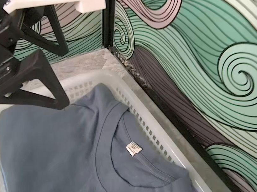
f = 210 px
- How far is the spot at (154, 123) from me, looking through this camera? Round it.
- 17 in
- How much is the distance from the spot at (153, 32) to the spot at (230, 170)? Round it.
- 13 in
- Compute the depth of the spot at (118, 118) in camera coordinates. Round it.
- 17 in
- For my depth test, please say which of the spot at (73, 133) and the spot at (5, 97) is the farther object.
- the spot at (73, 133)
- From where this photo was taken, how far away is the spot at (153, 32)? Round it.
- 20 in
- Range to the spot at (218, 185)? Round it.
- 18 in
